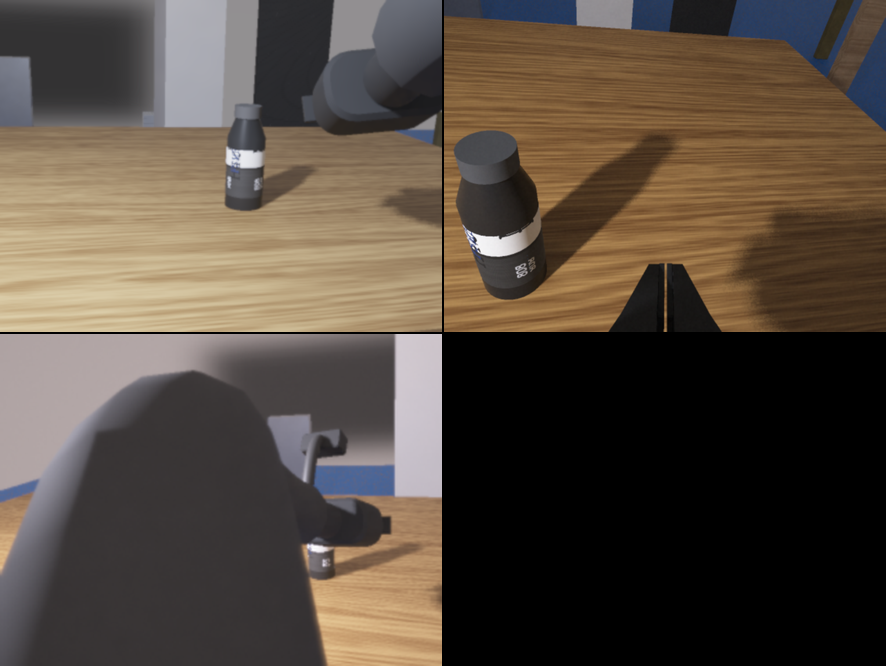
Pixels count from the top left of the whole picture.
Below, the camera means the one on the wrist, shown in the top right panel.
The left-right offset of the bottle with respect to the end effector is 9 centimetres left.
